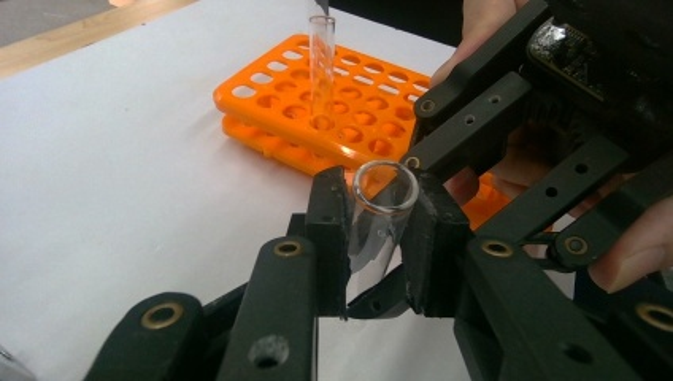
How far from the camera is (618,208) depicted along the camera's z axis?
0.293ft

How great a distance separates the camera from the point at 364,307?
3.87 inches

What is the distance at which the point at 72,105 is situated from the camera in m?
0.301

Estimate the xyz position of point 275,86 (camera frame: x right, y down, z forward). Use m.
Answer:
(-0.047, -0.080, 0.264)

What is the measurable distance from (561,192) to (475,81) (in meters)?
0.045

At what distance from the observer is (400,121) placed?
0.811ft

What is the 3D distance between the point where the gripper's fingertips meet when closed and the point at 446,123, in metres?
0.036

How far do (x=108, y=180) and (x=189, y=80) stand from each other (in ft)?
0.453

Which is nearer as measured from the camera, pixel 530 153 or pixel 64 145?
pixel 530 153

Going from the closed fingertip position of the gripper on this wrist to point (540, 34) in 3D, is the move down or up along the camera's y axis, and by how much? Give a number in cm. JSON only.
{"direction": "up", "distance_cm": 5.1}

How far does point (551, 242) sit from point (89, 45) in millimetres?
502

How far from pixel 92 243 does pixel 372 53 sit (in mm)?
332

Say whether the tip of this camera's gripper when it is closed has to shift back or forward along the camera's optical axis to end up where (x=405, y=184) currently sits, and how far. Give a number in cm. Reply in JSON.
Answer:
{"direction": "back", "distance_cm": 2.2}

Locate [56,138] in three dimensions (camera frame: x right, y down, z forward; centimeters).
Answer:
(-22.4, -4.2, 27.3)

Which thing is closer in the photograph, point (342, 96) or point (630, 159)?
point (630, 159)

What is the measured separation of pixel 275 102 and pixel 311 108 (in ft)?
0.119

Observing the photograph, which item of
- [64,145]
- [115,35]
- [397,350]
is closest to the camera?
[397,350]

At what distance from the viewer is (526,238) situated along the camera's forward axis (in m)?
0.096

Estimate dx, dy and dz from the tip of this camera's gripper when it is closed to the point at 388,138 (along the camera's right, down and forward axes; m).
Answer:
(0.025, -0.037, 0.120)

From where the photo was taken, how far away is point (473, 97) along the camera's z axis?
119 millimetres

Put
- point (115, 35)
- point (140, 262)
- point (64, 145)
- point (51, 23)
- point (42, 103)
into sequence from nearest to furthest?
point (140, 262), point (64, 145), point (42, 103), point (115, 35), point (51, 23)

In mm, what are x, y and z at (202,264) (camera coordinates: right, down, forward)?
(-84, 46, 214)

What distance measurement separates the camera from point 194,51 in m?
0.375

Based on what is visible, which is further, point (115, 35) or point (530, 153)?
point (115, 35)

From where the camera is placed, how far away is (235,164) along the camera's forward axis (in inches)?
10.71

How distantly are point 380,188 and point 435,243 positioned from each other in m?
0.022

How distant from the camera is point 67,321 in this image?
18.6 cm
